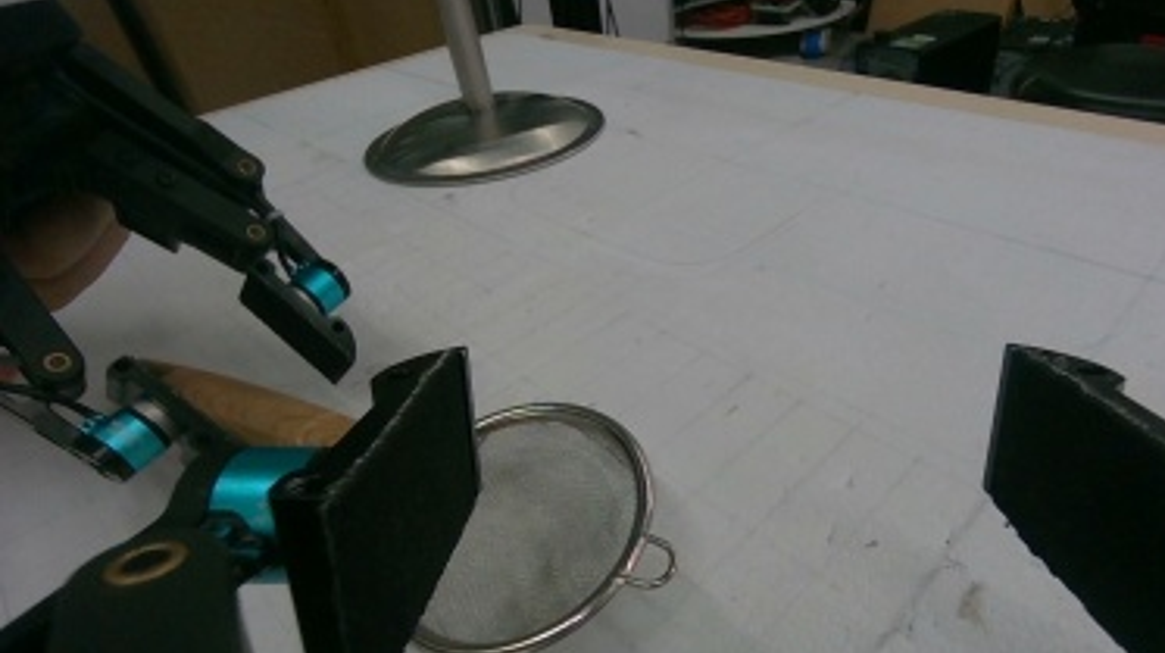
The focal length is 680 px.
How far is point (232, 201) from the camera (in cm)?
20.6
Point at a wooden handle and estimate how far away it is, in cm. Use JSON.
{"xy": [254, 413], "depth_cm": 19.3}
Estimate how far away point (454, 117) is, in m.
0.432
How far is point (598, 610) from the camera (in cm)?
15.5
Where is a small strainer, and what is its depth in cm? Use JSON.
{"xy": [554, 538], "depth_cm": 17.7}
